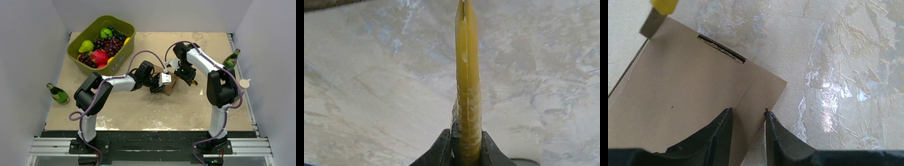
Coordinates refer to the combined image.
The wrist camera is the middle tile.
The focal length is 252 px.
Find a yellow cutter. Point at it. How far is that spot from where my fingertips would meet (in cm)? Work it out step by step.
Where the fingertips would meet: pixel (466, 132), depth: about 14.9 cm
Yellow cutter: pixel (467, 104), depth: about 10.8 cm
Ahead = object depth - fingertip depth = 10.8 - 14.9 = -4.1 cm
Right of the fingertips: about 0.1 cm
Down from the fingertips: about -1.7 cm
Total distance = sqrt(ahead^2 + right^2 + down^2) = sqrt((-4.1)^2 + 0.1^2 + (-1.7)^2) = 4.4 cm
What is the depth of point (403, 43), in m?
0.17
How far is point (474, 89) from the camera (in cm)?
10.6
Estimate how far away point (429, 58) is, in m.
0.18
